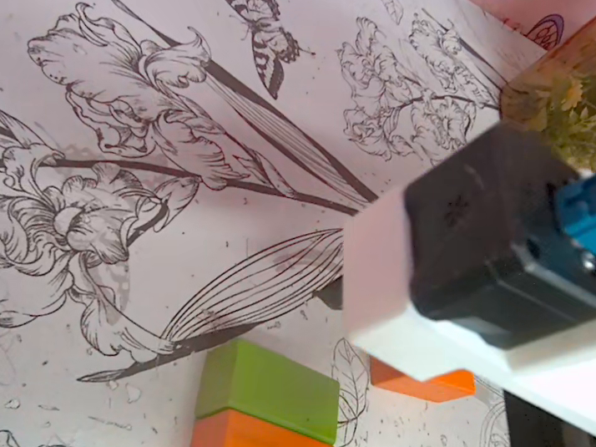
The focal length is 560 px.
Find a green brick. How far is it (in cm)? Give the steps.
Location: (252, 382)
Edges: (202, 375), (338, 402)
Size in the image = √((338 - 202)² + (402 - 375)²) = 139 px
True size ≈ 6.6 cm
Depth = focal length × true size / size in the image = 560 × 6.6 / 139 = 26.6 cm
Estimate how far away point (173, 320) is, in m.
0.27
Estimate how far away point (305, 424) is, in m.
0.26
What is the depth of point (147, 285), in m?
0.26
